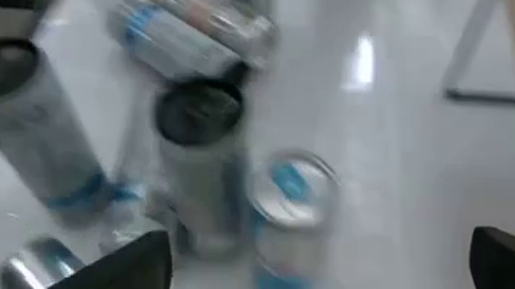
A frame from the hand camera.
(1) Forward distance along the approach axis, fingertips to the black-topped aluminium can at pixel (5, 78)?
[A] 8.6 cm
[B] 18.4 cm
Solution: [B]
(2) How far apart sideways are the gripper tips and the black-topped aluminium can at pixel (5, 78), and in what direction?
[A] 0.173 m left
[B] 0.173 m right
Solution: [A]
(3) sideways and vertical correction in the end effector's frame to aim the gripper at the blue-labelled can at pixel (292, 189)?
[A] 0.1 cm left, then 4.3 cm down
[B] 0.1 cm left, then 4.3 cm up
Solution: [A]
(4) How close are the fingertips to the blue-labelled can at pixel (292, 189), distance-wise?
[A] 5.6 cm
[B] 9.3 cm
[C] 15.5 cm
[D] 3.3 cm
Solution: [C]
